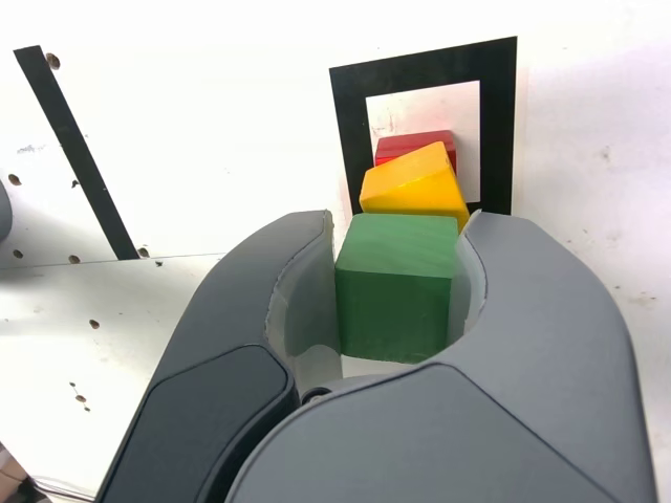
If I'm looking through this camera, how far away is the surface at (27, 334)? 38.1 cm
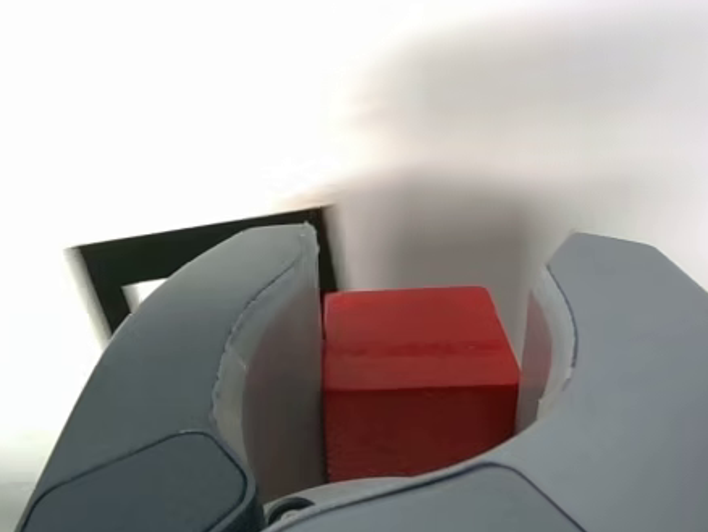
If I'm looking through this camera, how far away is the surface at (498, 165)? 21.1 cm
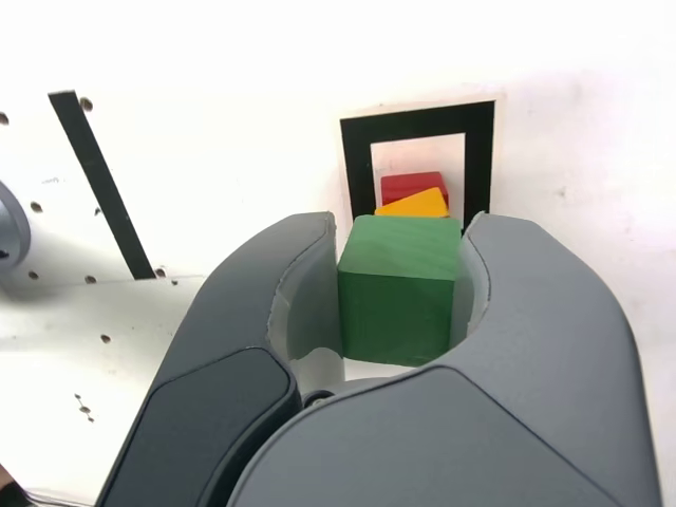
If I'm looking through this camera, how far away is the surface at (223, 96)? 26.5 cm
